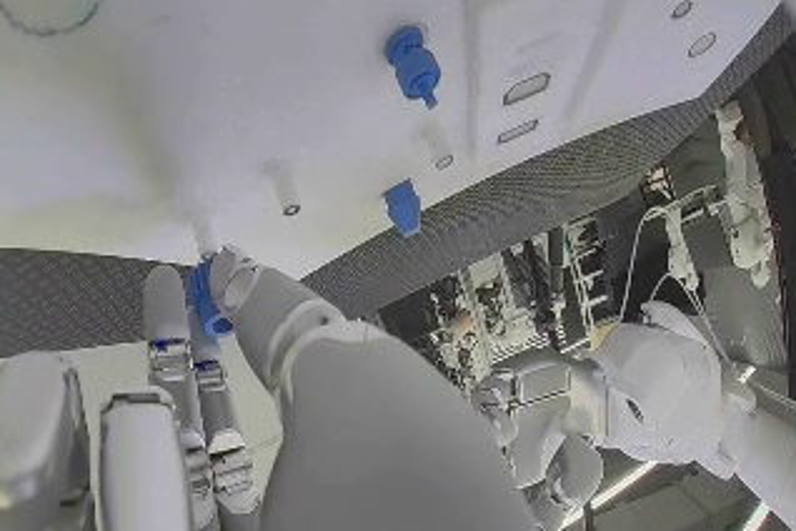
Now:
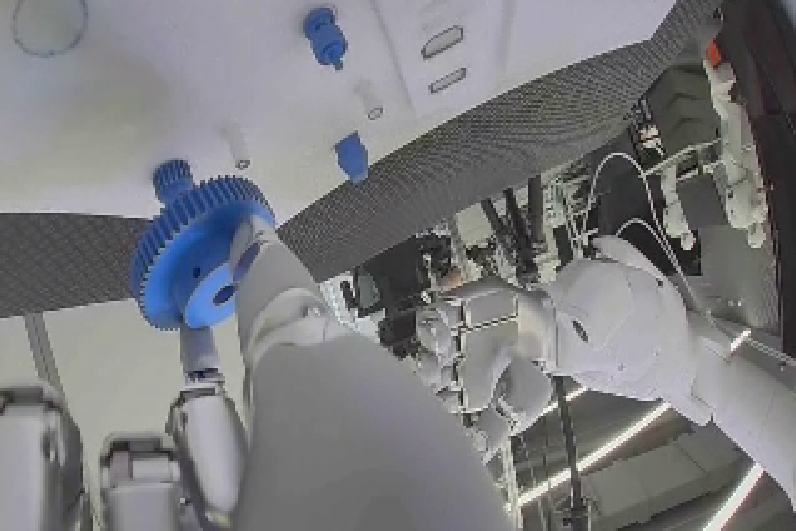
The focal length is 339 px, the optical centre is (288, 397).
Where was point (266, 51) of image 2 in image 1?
[339, 74]
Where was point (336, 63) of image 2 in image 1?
[427, 97]
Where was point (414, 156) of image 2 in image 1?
[456, 206]
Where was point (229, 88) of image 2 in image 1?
[286, 116]
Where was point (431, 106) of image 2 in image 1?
[493, 157]
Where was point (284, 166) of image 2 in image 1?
[328, 213]
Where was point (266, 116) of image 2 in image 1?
[322, 155]
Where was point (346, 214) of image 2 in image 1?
[377, 262]
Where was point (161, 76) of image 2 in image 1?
[205, 89]
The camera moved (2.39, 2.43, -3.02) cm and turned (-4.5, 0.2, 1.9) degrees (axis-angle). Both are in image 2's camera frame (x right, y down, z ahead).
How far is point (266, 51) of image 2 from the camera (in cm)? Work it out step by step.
Same point in image 1: (339, 74)
Lens distortion: too large to triangulate
Estimated depth ~ 11.9 cm
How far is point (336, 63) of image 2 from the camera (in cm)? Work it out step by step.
Same point in image 1: (427, 97)
Lens distortion: too large to triangulate
Estimated depth ~ 11.4 cm
